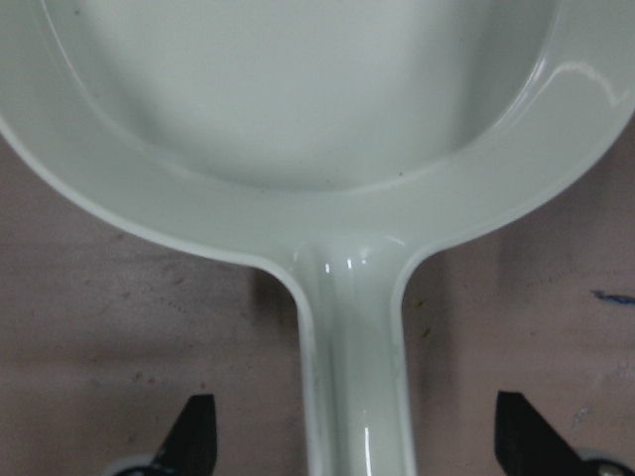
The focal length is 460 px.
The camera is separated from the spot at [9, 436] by 8.0 inches.
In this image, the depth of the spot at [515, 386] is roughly 8.5 inches.
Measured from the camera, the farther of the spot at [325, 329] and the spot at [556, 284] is the spot at [556, 284].
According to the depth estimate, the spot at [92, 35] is 6.9 inches from the camera.
